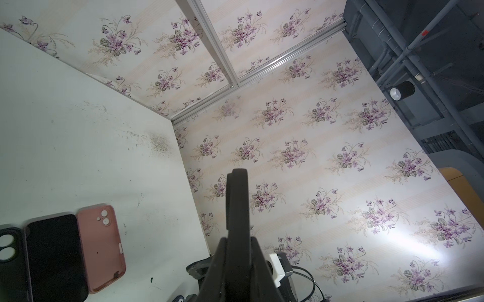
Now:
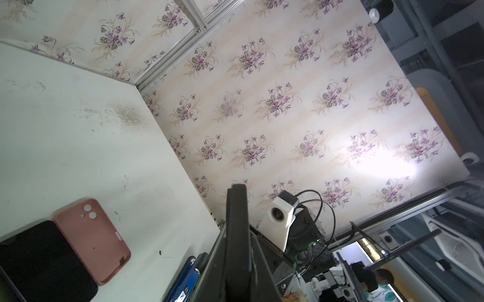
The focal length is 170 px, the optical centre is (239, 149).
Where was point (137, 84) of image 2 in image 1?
[172, 120]
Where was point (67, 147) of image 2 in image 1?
[106, 158]
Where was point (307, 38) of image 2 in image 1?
[324, 104]
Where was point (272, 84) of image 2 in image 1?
[289, 138]
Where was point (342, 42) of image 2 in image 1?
[358, 112]
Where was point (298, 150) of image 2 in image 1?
[309, 205]
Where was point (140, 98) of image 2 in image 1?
[172, 131]
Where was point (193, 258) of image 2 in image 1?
[181, 298]
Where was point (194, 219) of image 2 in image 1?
[192, 255]
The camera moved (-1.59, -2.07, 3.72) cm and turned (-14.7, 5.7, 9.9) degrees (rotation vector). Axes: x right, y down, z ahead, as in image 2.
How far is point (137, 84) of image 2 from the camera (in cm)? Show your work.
In image 1: (172, 120)
Lens distortion: small, but non-square pixels can throw off triangulation
Depth ≈ 79.5 cm
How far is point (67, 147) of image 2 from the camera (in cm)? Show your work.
In image 1: (106, 158)
Lens distortion: small
Without the rotation = (106, 158) rotated by (14.7, -5.7, -9.9) degrees = (76, 140)
Shift in x = 76 - 67 = 9 px, too small to triangulate
Depth ≈ 38.1 cm
